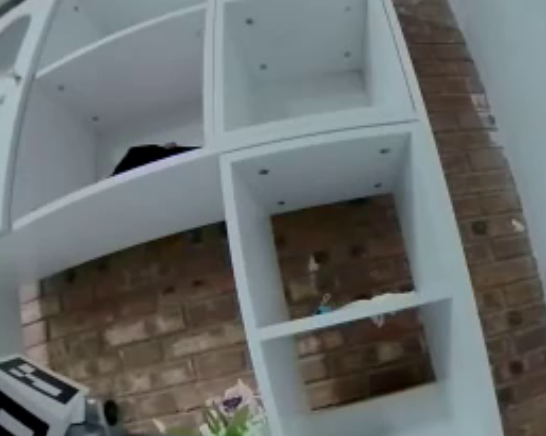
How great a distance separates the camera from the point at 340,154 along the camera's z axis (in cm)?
48.2

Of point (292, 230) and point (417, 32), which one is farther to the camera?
point (417, 32)

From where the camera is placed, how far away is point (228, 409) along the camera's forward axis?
20.21 inches

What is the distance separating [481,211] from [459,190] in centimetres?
7.3

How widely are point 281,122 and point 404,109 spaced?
6.85 inches

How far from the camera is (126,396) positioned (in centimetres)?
72.7

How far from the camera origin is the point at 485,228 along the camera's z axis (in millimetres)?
632

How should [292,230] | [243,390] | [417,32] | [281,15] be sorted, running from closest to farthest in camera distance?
[243,390]
[281,15]
[292,230]
[417,32]

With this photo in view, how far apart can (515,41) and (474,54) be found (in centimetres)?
20.6

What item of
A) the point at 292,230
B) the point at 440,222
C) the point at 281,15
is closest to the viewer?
the point at 440,222

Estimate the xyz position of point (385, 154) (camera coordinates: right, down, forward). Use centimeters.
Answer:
(16.6, -10.4, 48.7)

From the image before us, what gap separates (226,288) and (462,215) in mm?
562

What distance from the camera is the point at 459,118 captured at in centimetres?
73.4

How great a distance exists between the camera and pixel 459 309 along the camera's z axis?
1.107 ft

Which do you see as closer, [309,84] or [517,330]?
[517,330]

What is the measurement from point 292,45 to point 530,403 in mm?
964

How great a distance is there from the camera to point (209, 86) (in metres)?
0.53

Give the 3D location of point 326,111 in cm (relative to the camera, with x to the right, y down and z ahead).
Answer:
(10.8, -24.2, 74.1)

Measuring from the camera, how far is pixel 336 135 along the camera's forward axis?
0.45 metres

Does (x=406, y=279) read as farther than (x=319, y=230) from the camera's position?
No

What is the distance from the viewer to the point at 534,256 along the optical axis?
0.57m

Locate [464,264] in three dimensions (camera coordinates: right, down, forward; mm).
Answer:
(233, 51, 348)

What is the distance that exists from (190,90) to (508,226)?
2.655 ft
